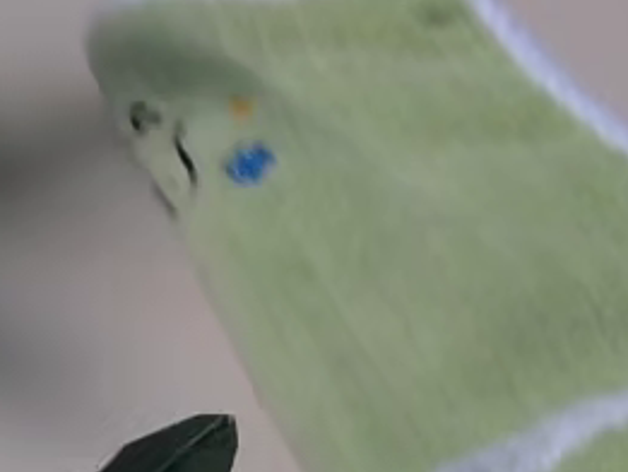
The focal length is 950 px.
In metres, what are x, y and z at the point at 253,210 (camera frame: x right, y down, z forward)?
(-0.014, -0.005, 0.237)

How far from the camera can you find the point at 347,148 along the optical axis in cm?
25.2

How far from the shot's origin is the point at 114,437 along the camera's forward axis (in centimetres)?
19.3

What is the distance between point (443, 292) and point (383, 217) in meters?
0.029

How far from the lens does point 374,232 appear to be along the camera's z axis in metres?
0.227

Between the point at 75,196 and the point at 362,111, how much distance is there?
7.8cm

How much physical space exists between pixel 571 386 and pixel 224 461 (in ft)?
0.311

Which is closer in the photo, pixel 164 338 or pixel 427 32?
pixel 164 338

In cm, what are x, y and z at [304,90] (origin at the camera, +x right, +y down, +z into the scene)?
(-0.1, -3.9, 27.4)

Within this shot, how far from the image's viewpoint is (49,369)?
20.8 centimetres

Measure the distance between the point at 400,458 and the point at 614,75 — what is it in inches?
6.00

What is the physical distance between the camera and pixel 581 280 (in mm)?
211

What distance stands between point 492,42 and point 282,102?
0.067 metres

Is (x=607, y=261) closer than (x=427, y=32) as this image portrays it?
Yes

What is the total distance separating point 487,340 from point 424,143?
0.070 m

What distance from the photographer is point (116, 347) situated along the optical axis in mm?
212

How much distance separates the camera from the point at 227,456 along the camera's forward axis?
0.121m

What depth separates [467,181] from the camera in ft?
0.784

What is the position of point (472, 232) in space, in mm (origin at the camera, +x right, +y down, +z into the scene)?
(38, 0, 225)

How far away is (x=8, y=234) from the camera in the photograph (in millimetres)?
243
